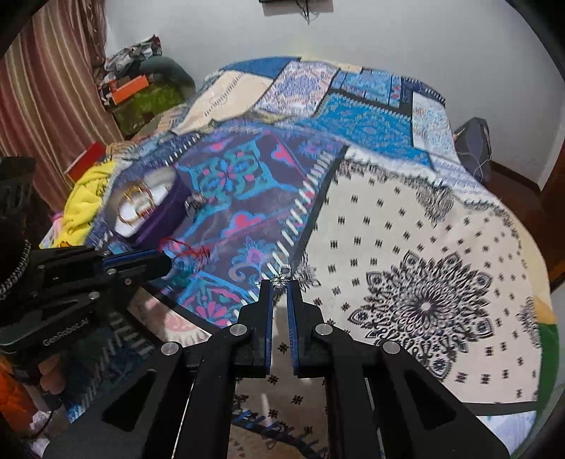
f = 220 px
Point <325, 313> is how far from point <366, 57>?
[A] 1388 mm
[B] 12647 mm
[C] 6056 mm
[D] 2900 mm
A
Not the pixel distance, the real one: how far is point <222, 251> from point <187, 161>?
[A] 309 mm
[B] 146 mm
B
Between point <264, 396> and point <228, 235>, what's the distance?
[A] 137 mm
[B] 206 mm
[C] 91 mm
A
Which is further into the scene, point <325, 313> or point <187, 161>?
[A] point <325, 313>
[B] point <187, 161>
B
how far away is point <180, 360> from the camera in this shot
[A] 61 mm
[B] 7 mm
[C] 29 mm
[D] 14 mm
A
I'm trying to tell which is farther from the camera, point <228, 235> or point <264, 396>.
[A] point <228, 235>
[B] point <264, 396>
A
Checking: how far is point <366, 57> from my camera right now?
[A] 1817 mm
[B] 1260 mm
[C] 874 mm
C
